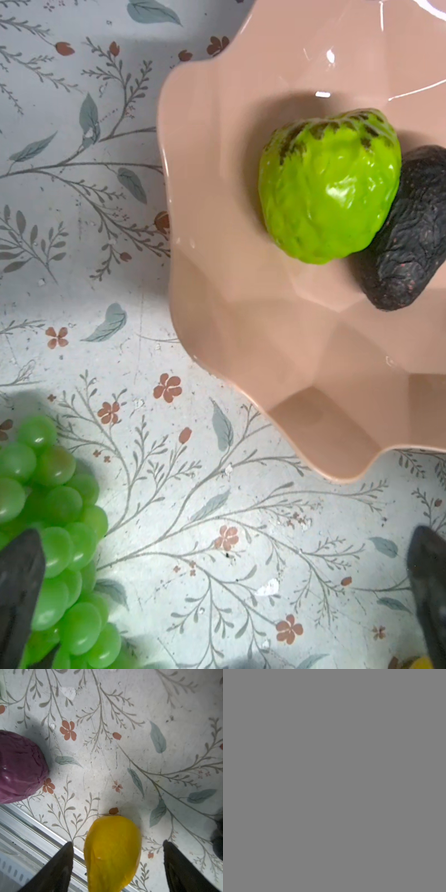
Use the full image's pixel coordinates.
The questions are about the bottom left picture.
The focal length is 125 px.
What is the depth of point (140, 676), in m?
0.100
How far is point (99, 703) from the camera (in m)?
0.111
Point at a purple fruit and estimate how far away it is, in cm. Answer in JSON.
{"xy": [3, 766], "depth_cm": 9.4}
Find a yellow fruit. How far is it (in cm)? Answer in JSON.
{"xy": [113, 850], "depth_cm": 9.1}
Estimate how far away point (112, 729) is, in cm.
11.4
